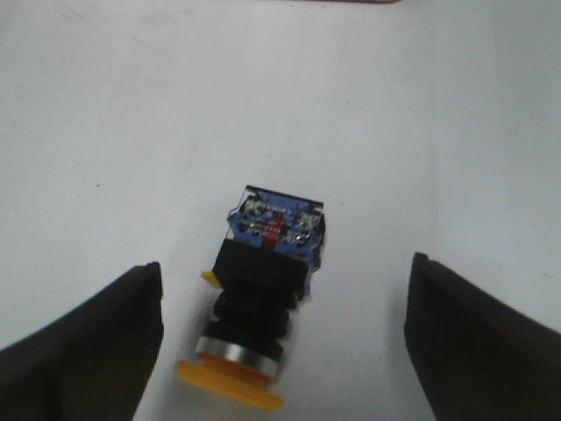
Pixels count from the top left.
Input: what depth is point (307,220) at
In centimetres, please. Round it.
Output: 16 centimetres
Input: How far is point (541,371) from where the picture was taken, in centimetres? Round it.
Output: 6 centimetres
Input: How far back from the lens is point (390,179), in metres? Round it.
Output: 0.20 metres
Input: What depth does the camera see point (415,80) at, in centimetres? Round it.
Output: 22 centimetres
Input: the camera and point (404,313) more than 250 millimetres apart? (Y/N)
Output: N
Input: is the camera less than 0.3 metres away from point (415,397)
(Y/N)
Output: Y
